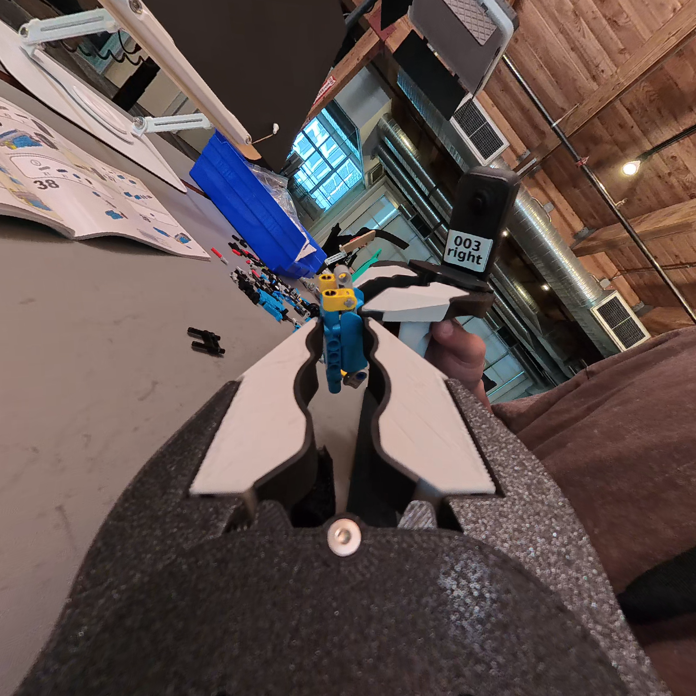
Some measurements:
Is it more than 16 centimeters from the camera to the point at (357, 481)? yes
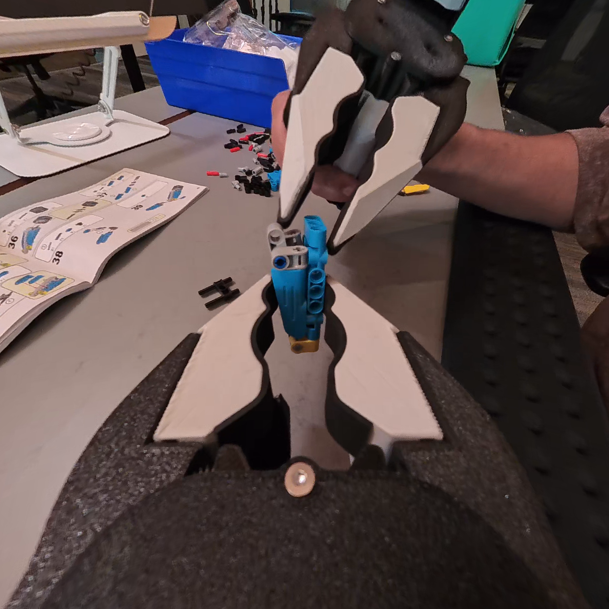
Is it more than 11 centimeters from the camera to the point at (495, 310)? yes
